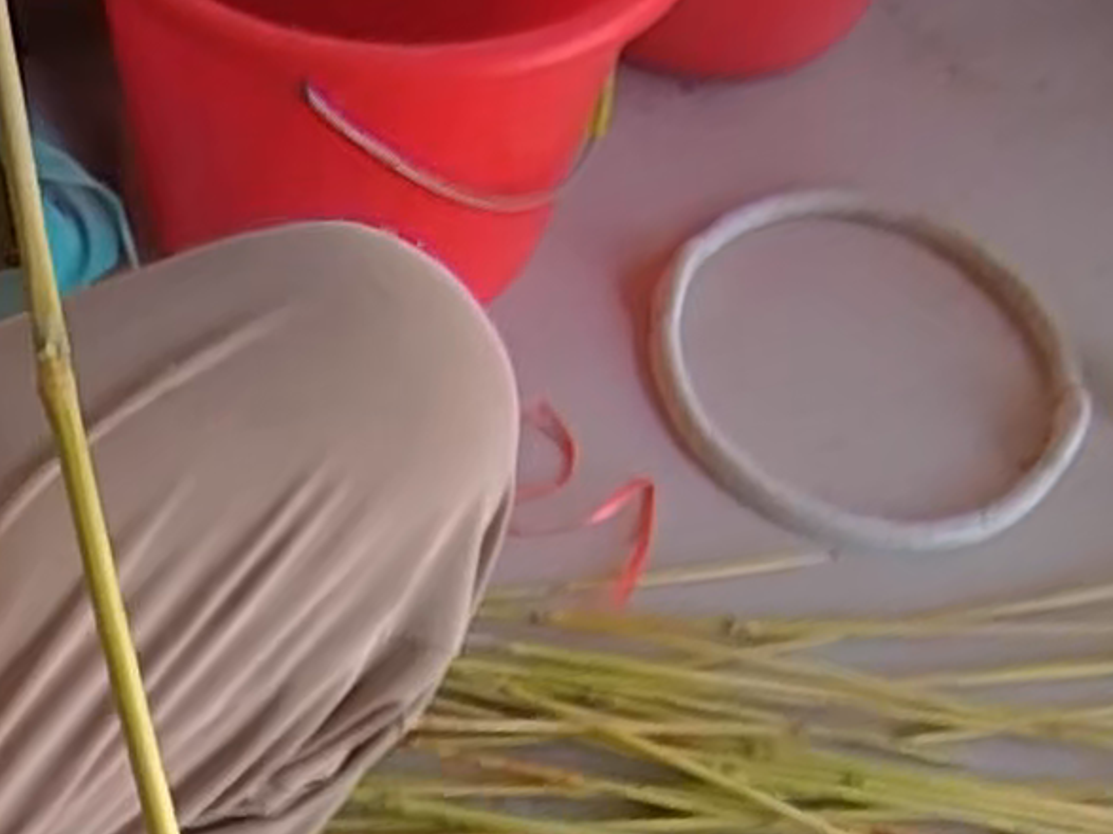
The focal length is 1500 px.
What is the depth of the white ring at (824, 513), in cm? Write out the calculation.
Edges: (647, 370), (1080, 370)
True span ≈ 26.8 cm
Span in the image = 1080 − 647 = 433 px
Distance = focal length × true span ÷ span in the image = 1500 × 26.8 ÷ 433 = 92.8 cm
